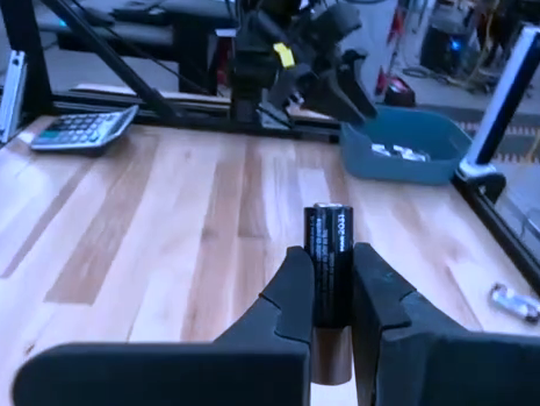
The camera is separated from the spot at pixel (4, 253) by 39.8 centimeters.
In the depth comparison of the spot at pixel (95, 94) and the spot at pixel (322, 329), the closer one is the spot at pixel (322, 329).
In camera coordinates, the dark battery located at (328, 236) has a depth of 10.0 centimeters.
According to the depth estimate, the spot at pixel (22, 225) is 43.7 centimeters from the camera.
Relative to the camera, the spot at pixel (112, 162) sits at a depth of 57.3 centimeters.
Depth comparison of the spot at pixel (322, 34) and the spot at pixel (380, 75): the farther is the spot at pixel (380, 75).
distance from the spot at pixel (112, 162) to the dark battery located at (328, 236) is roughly 54.2 centimeters
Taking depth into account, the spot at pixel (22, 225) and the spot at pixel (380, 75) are 232.4 centimeters apart.
